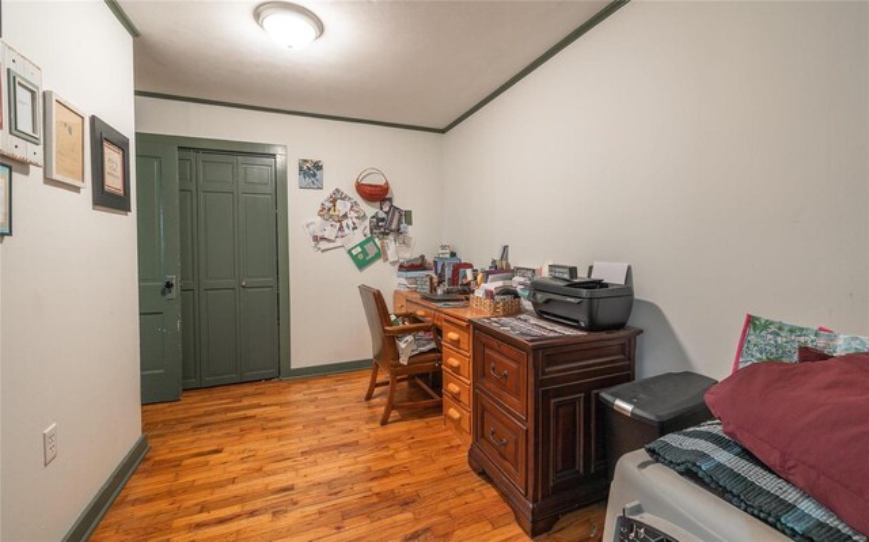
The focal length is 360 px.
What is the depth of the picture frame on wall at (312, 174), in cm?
340.4
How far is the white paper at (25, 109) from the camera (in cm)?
120.4
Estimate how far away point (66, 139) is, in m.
1.43
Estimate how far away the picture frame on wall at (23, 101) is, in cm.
120.2
